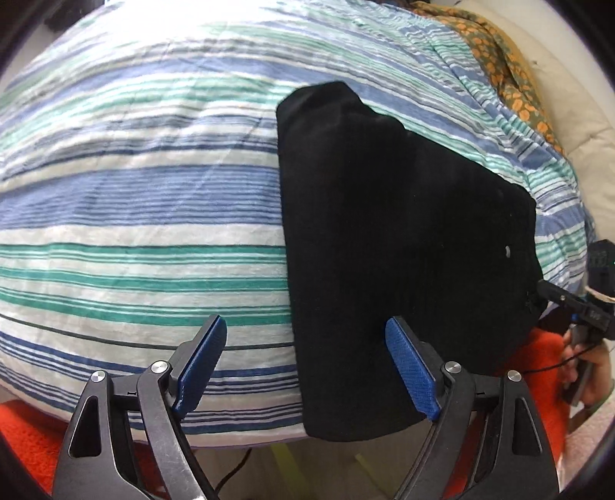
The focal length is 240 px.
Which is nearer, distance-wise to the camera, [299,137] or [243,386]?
[243,386]

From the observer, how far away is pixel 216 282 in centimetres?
13.7

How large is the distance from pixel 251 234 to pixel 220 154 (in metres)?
0.074

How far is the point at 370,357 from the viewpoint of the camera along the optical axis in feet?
0.428

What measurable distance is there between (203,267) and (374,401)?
0.452ft

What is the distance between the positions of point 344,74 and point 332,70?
2.1 centimetres

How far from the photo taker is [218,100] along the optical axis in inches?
7.59

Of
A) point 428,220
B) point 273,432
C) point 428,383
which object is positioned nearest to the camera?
point 428,383

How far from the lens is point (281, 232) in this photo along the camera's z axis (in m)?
0.159

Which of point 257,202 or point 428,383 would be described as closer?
point 428,383

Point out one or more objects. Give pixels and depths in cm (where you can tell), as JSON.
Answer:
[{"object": "orange rug", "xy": [543, 402]}, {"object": "orange floral cloth", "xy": [507, 73]}, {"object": "black pants", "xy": [399, 246], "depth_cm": 14.9}]

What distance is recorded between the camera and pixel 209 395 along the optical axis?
0.118 m

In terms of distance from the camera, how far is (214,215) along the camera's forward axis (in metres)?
0.150

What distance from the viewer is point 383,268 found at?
0.472ft

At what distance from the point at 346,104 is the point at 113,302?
224 mm

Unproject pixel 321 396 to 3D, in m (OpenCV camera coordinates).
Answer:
(0.010, 0.086, 0.124)

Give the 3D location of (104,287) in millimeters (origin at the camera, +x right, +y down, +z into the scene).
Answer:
(-130, 22, 112)

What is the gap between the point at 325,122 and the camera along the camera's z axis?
6.08 inches
